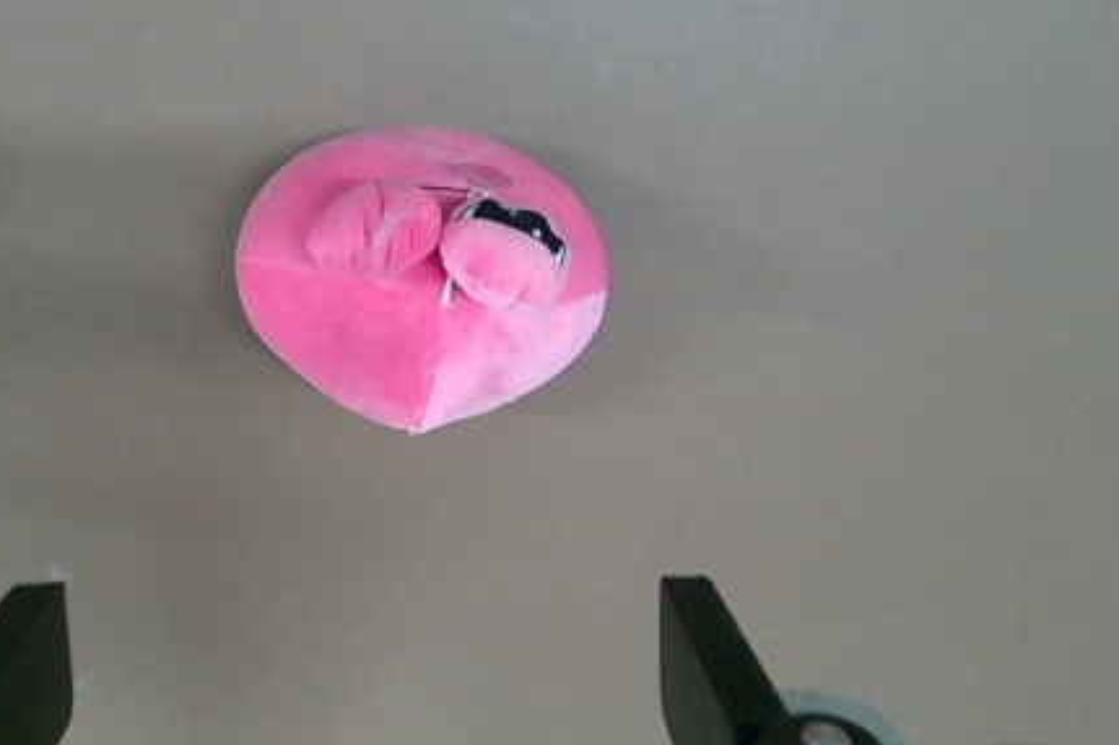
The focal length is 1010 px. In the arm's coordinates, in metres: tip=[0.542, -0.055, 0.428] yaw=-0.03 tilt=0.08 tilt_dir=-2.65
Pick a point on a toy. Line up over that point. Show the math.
Toy: at (421, 286)
Where the gripper would land: (443, 273)
Error right in the picture ≈ -0.010 m
Error up in the picture ≈ -0.006 m
Picture right, in the arm's axes = (cos(yaw), sin(yaw)) = (cos(-0.03), sin(-0.03)) = (1.000, -0.030)
Picture up, in the arm's axes = (-sin(yaw), cos(yaw)) = (0.030, 1.000)
Move = error right * picture right + error up * picture up = -0.010 * (1.000, -0.030) + (-0.006) * (0.030, 1.000) = (-0.010, -0.006) m
Goal = tip + move = (0.542, -0.055) + (-0.010, -0.006) = (0.532, -0.061) m
Length of the move = sqrt((-0.010)^2 + (-0.006)^2) = 0.012 m
Lined up already (within 0.02 m)? 0.012 < 0.02, so yes
